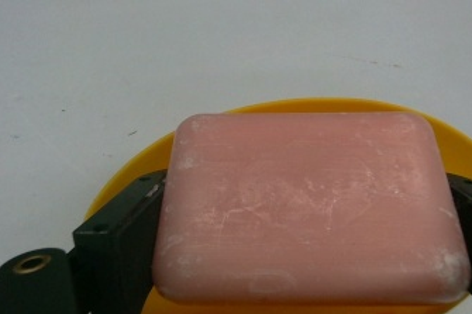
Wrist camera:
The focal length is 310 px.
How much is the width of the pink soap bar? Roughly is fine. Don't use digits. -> forty-nine millimetres
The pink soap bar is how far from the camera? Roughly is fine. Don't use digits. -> seventy-two millimetres
